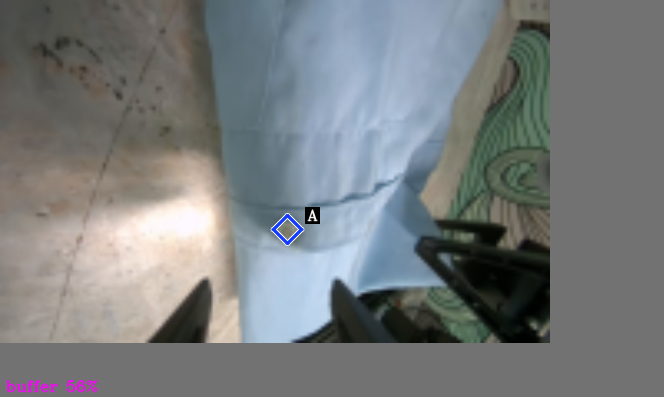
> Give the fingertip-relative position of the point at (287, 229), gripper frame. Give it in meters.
right by 0.010 m, up by 0.010 m and forward by 0.026 m
